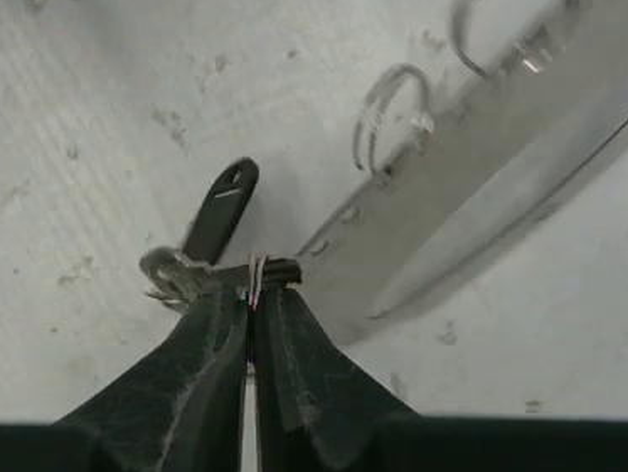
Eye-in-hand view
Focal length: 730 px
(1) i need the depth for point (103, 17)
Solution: Approximately 23.1 cm.
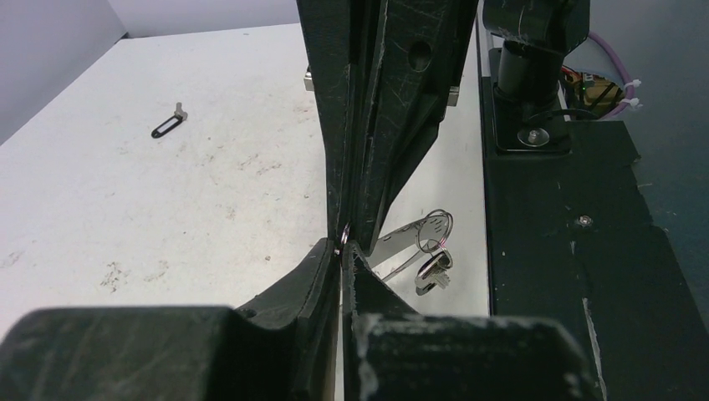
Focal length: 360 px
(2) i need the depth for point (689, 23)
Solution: Approximately 45.9 cm.
